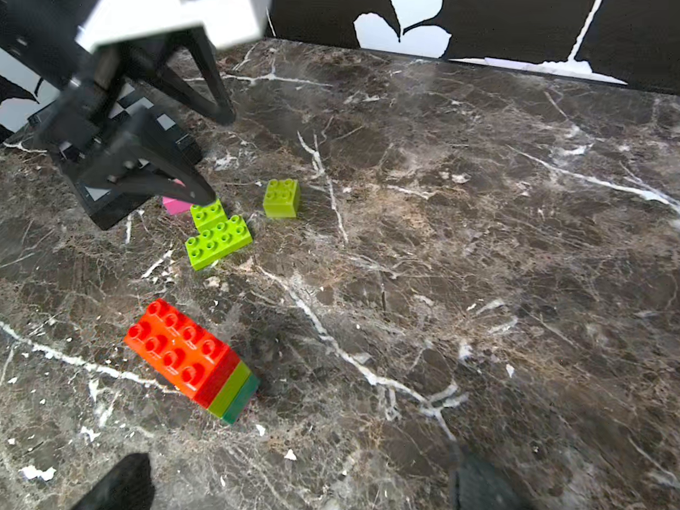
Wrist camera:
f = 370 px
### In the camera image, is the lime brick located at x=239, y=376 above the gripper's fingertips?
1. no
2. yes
2. yes

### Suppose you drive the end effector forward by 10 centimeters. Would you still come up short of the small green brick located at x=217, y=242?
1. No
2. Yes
2. Yes

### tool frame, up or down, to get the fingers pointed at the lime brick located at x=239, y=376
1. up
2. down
2. down

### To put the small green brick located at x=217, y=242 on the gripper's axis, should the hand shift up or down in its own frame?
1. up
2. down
2. down

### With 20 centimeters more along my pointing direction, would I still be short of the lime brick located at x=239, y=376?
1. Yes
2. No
2. No

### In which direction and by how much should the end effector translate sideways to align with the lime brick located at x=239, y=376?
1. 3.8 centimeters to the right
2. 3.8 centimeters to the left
2. 3.8 centimeters to the left

